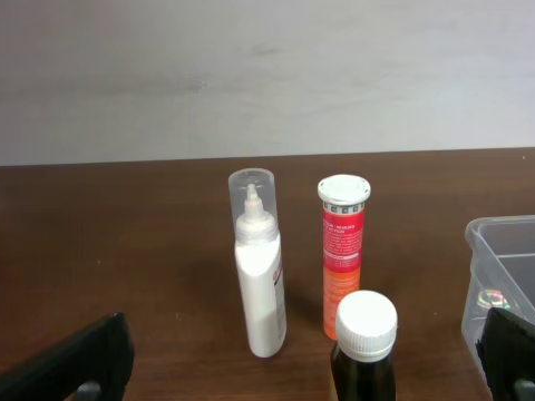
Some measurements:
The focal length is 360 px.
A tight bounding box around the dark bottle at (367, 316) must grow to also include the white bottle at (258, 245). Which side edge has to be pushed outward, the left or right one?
left
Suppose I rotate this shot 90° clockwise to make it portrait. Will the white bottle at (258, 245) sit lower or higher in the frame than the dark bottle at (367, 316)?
higher
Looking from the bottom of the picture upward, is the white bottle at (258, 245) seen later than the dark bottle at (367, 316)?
yes
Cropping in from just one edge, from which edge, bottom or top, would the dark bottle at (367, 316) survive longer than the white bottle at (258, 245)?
top
